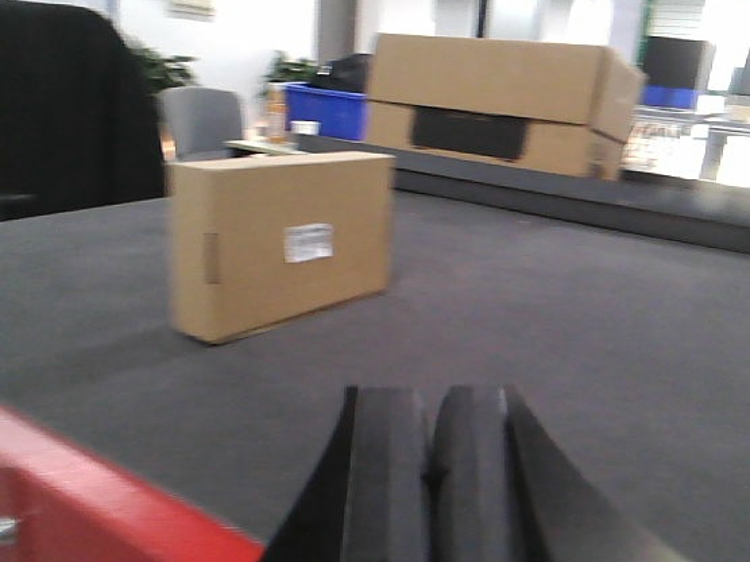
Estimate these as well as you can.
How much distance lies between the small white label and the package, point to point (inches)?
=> 1.2 inches
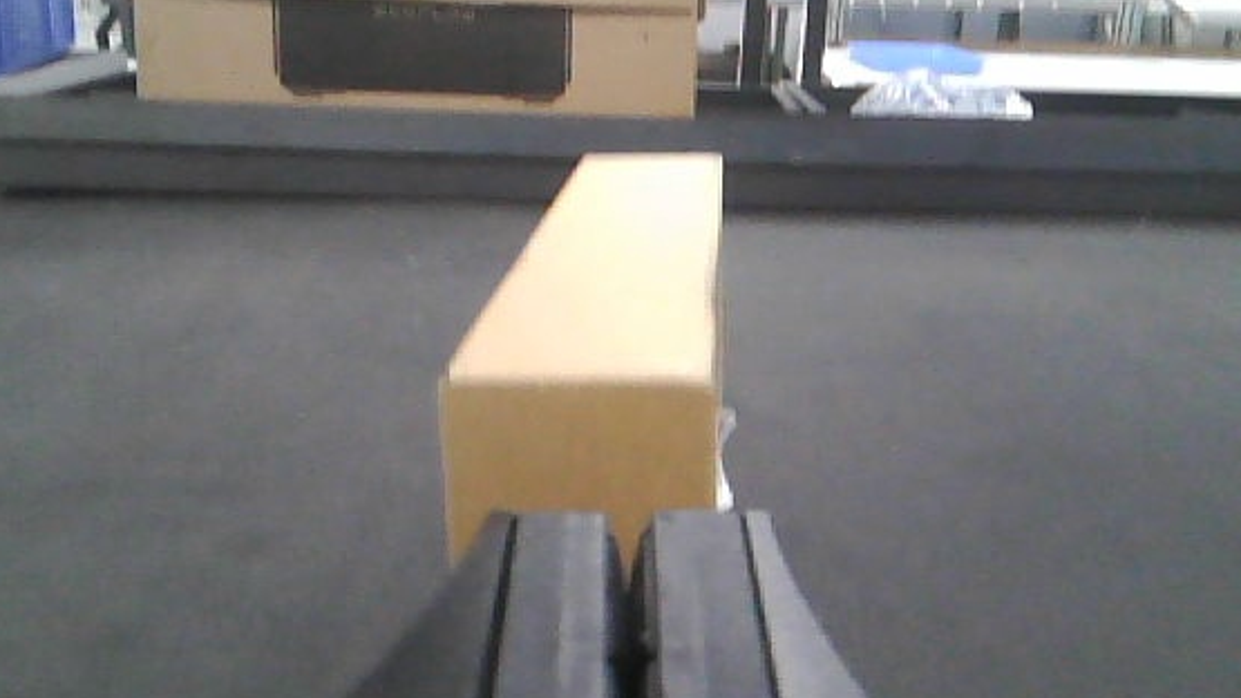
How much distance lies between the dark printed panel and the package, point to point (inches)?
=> 29.5 inches
